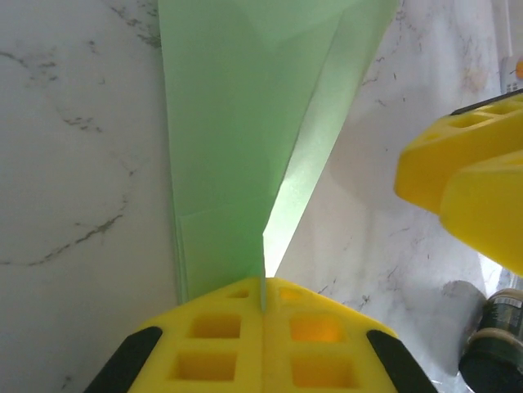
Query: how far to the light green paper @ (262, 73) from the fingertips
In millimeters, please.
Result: 69 millimeters
